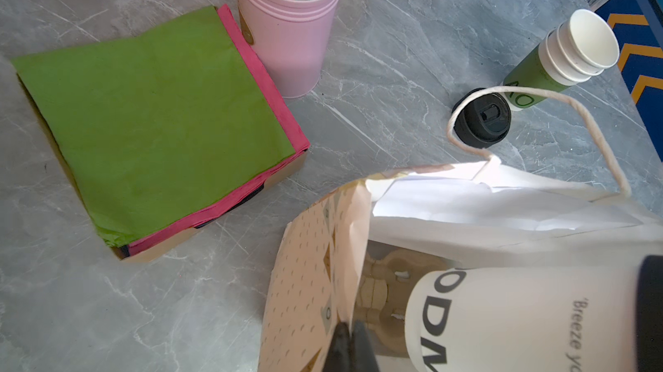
### To drag a selection box from the center of the takeout coffee at (521, 334) to the center of the loose black lid at (483, 118) in top-origin pixel coordinates, would the y displacement be negative or positive? Return JSON.
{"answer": "negative"}

### Which direction, left or right, do you sweep the loose black lid at (483, 118) to get it closer to the gripper, as the camera sees it? Return JSON.
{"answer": "left"}

### Sweeping your gaze down the frame from its upper edge, which would you notice first, the takeout coffee at (521, 334) or the loose black lid at (483, 118)? Return JSON.
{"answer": "the loose black lid"}

### A shout from the camera bounces off each object. Which of the loose black lid at (483, 118) or the takeout coffee at (521, 334) sends its echo back slower? Return JSON.
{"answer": "the loose black lid"}

